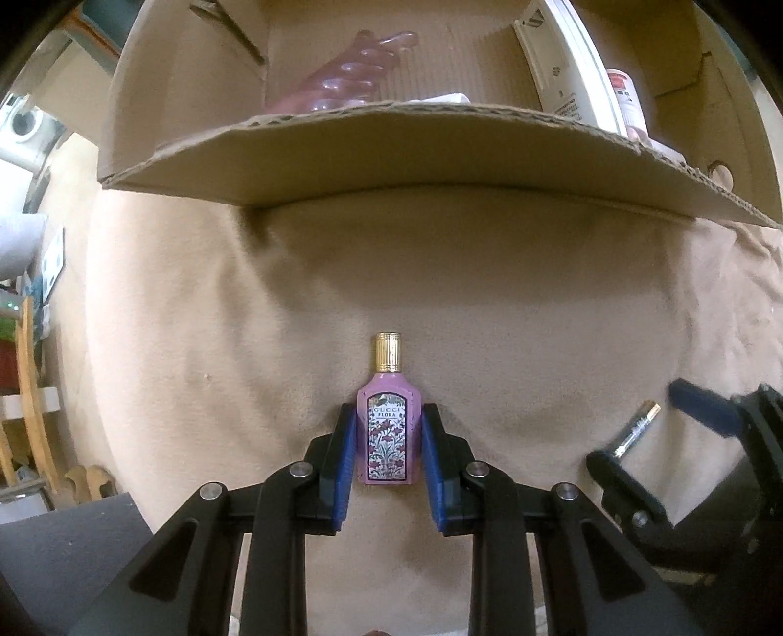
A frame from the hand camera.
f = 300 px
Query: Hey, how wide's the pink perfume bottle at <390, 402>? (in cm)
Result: 2.3 cm
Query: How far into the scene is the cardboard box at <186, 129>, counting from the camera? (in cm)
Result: 11.8 cm
